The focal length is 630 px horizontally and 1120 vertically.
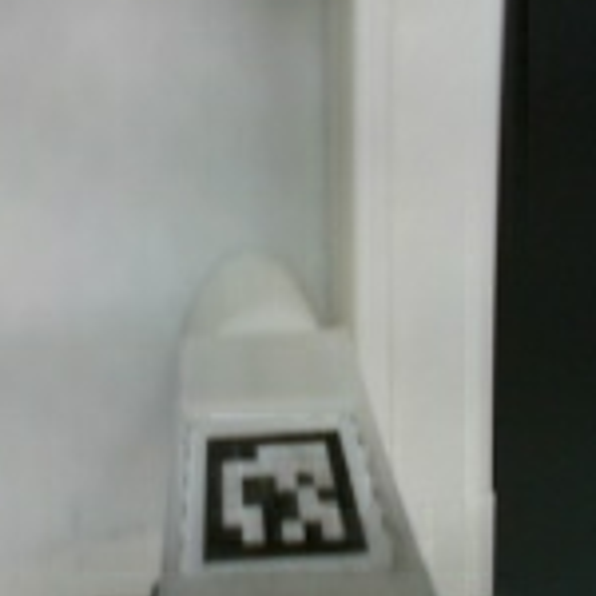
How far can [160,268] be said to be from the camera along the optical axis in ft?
0.462

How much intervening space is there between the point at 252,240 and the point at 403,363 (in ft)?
0.128

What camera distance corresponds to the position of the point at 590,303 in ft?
0.527

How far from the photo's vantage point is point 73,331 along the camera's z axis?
140mm

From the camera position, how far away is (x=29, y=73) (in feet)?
0.425

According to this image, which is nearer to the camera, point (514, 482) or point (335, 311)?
point (335, 311)

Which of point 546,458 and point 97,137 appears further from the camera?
point 546,458

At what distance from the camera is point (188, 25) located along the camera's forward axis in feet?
0.437

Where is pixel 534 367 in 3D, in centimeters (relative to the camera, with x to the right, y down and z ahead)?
(5.8, 1.0, 16.0)

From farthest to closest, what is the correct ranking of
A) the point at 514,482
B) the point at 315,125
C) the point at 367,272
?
the point at 514,482 → the point at 315,125 → the point at 367,272

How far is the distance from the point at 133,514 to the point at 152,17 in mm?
66

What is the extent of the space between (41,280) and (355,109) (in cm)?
7.3

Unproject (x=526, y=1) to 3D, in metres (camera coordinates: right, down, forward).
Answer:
(0.051, -0.037, 0.146)

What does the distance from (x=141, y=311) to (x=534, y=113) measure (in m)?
0.094

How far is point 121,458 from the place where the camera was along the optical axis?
146 millimetres

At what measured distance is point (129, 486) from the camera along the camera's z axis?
0.147 metres

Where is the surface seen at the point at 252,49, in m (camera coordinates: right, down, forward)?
(-0.010, -0.030, 0.136)

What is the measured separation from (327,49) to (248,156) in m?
0.022

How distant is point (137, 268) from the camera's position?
140mm

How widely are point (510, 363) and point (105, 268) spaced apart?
98mm

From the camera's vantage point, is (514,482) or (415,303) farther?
(514,482)

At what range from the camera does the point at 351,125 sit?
11.7cm

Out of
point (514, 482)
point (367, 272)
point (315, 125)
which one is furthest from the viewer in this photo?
point (514, 482)
